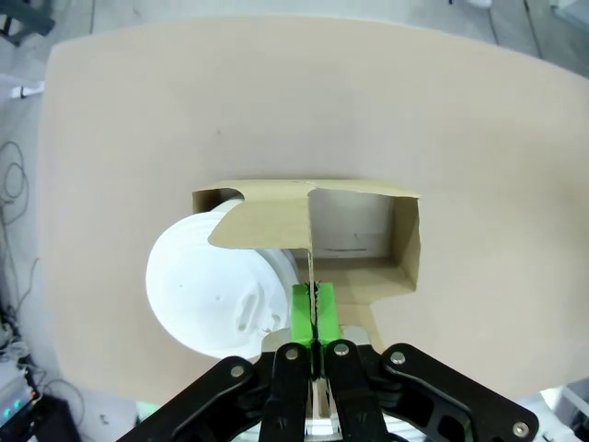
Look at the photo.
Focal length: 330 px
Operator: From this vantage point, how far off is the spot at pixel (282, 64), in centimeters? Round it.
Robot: About 41 centimeters from the camera.
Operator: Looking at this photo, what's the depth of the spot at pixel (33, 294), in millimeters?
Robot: Roughly 1472 millimeters from the viewpoint.
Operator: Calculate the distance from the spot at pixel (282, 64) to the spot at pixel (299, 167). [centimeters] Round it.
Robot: My estimate is 14 centimeters.
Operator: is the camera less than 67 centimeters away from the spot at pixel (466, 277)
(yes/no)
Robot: Yes
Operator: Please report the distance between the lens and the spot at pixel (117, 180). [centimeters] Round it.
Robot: Maybe 43 centimeters.
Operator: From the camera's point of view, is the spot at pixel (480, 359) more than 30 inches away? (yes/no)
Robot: No
